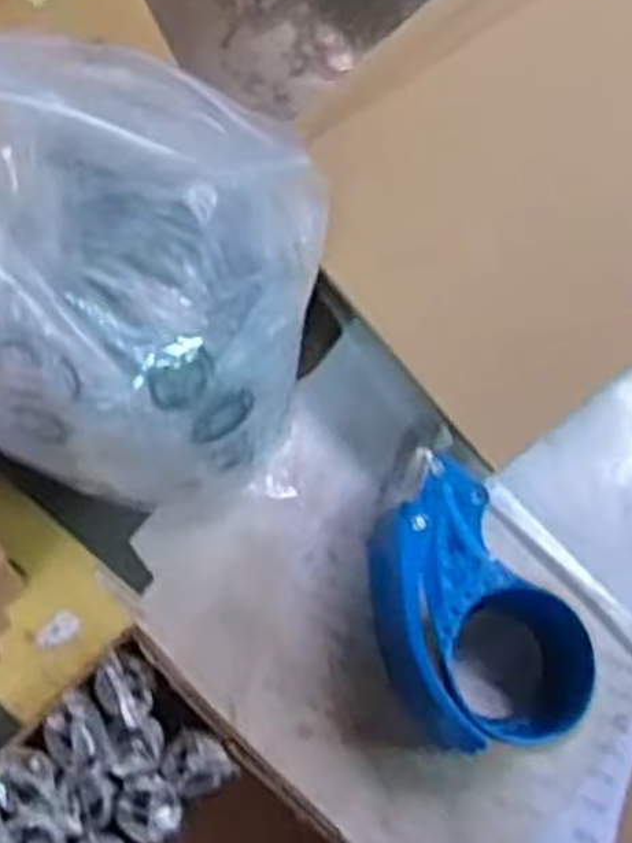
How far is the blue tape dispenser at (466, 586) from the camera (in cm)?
57.6
